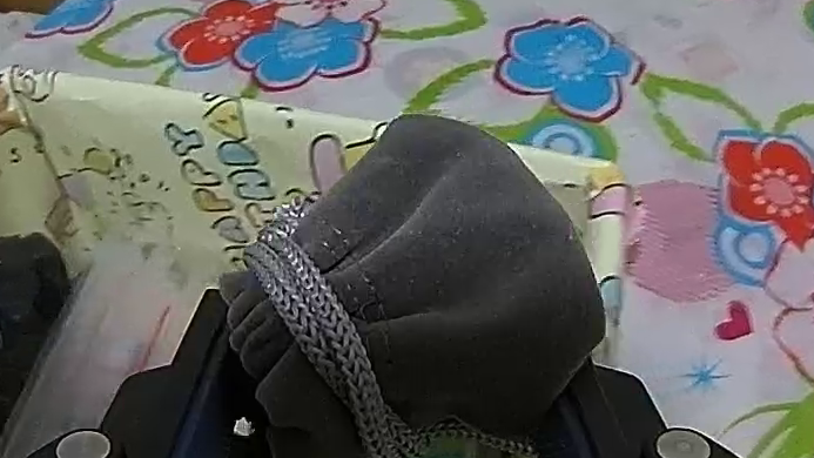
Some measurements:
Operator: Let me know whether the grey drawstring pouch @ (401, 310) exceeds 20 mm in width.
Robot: yes
